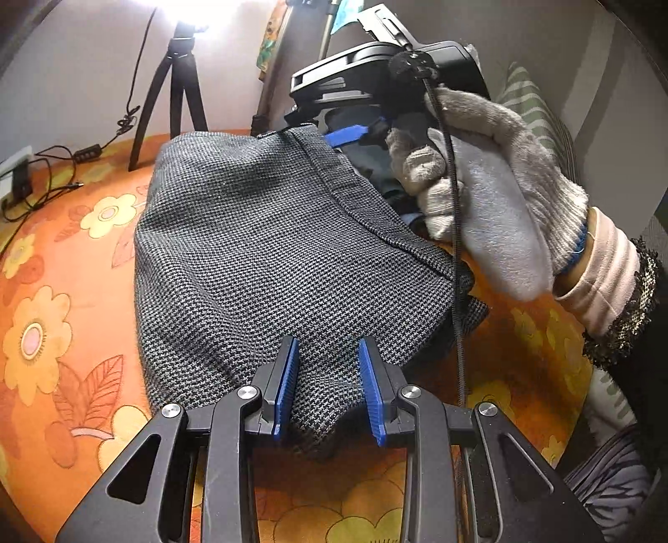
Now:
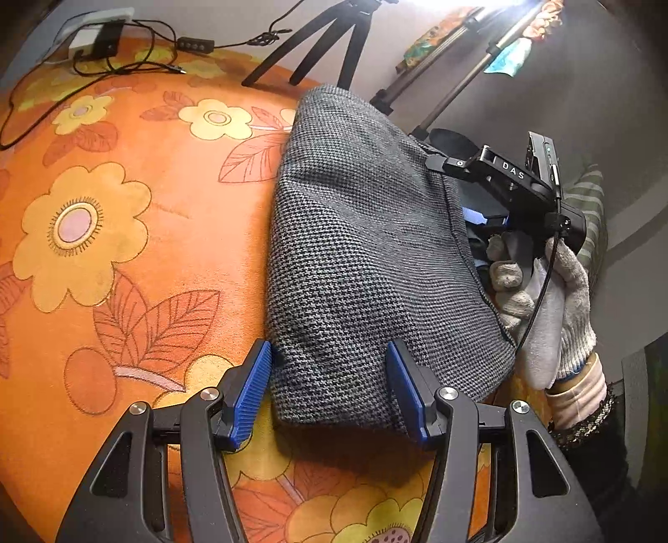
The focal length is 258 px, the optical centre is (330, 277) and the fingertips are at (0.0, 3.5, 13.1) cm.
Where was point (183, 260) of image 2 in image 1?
[96, 339]
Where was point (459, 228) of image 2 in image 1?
[341, 183]
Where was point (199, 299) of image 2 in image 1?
[110, 365]
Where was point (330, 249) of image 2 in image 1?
[165, 287]
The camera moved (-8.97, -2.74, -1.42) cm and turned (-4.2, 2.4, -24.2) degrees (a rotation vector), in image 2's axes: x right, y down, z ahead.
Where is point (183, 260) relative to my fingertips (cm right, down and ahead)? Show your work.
Same point in image 1: (96, 339)
Lens distortion: too large to triangulate
Depth ≈ 12.9 cm
Right of the camera ≈ -8.3 cm
Down from the camera ≈ -1.0 cm
Offset = (right, down, depth) - fingertips = (-8.3, -1.0, 12.9) - (0.0, 3.5, 13.1) = (-8.3, -4.5, -0.2) cm
Would closing now pinch that exact spot? no
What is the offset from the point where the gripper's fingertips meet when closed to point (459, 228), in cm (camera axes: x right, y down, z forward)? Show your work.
Same point in image 1: (341, 183)
Lens distortion: too large to triangulate
Depth ≈ 23.8 cm
Right of the camera ≈ 13.3 cm
Down from the camera ≈ -5.0 cm
Offset = (right, down, depth) - fingertips = (13.3, -5.0, 23.8) - (0.0, 3.5, 13.1) = (13.3, -8.5, 10.7) cm
Would closing now pinch that exact spot? no
